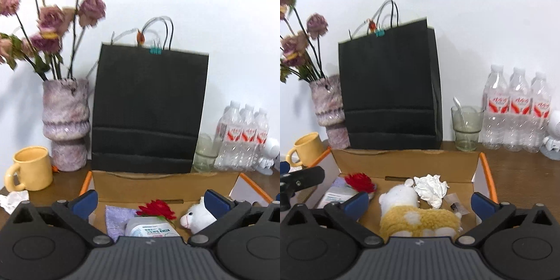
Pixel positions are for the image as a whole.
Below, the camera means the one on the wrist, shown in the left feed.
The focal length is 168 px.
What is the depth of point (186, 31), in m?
0.398
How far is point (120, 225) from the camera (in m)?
0.248
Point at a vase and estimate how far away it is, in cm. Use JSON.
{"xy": [66, 123], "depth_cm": 35.6}
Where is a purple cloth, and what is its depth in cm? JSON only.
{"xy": [116, 218], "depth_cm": 26.4}
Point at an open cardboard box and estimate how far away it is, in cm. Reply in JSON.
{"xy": [165, 183], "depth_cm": 32.8}
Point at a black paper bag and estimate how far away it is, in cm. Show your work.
Location: (147, 112)
Endpoints: (93, 105), (201, 116)
Apparent size = √((201 − 93)² + (116 − 105)²) = 109 px
True size ≈ 25.2 cm
Depth = focal length × true size / apparent size = 168 × 25.2 / 109 = 38.8 cm
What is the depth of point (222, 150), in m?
0.496
